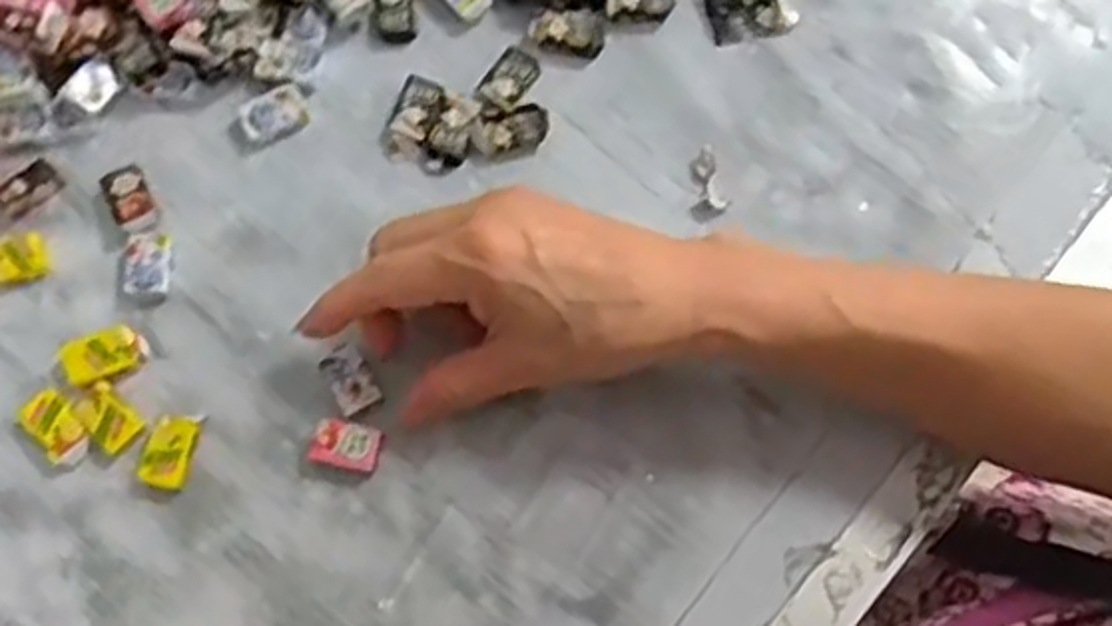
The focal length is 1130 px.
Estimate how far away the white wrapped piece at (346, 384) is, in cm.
44.2
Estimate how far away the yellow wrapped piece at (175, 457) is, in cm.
43.8
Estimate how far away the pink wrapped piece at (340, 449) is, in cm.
43.8
